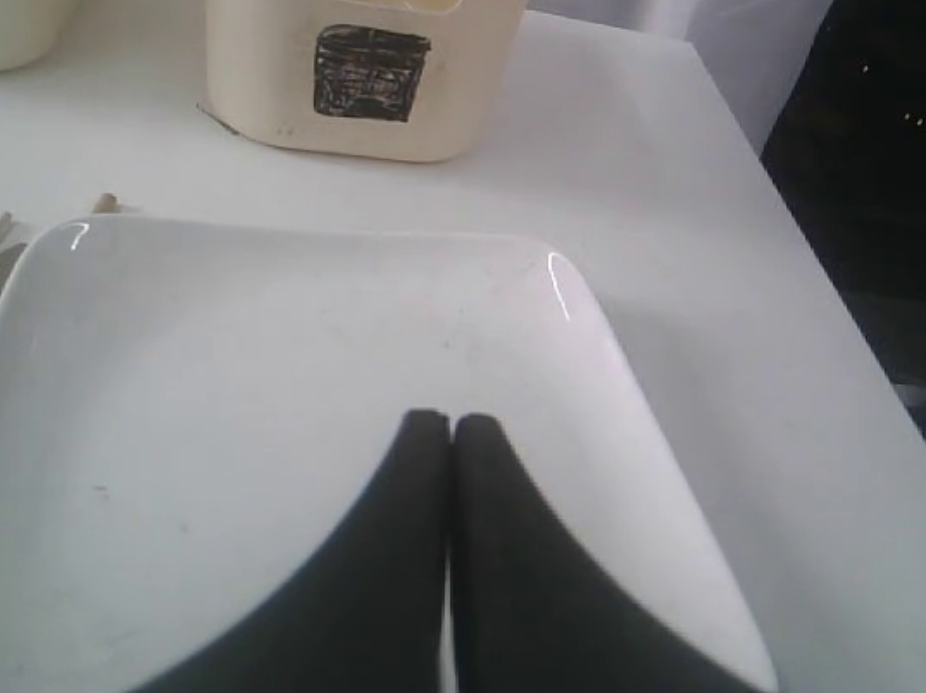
In the photo, the white plate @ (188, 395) is found to the left of the gripper.
The white plate sits thirty-three centimetres from the camera.
